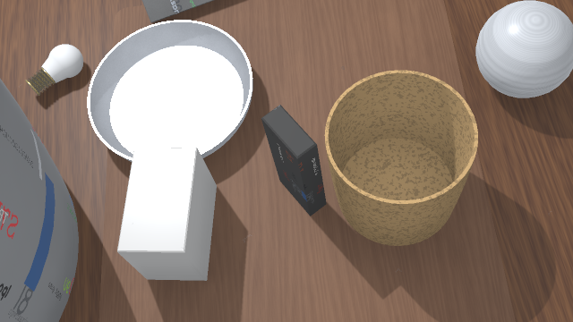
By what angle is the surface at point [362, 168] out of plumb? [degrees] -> 90 deg
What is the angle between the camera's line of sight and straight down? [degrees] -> 27 deg
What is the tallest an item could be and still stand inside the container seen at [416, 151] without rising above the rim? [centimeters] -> 6.8 cm
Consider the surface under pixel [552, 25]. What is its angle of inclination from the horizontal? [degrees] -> 20 deg
